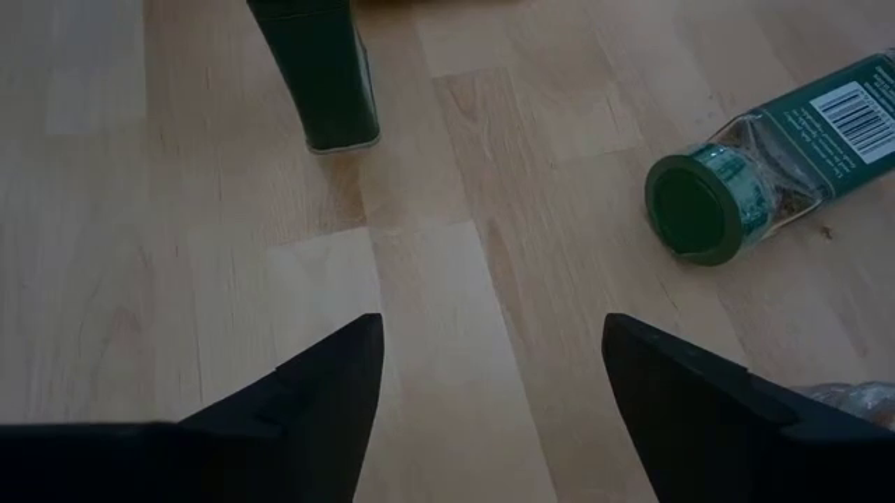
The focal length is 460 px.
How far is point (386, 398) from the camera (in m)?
0.163
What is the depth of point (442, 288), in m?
0.178
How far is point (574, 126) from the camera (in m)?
0.209
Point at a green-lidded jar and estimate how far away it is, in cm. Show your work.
Pixel: (806, 147)
Endpoints: (756, 108), (812, 208)
Apparent span = √((812 − 756)² + (208 − 108)²) = 115 px
Real span ≈ 4.0 cm
Distance from the camera = focal length × real span ÷ apparent span = 460 × 4.0 ÷ 115 = 16.0 cm
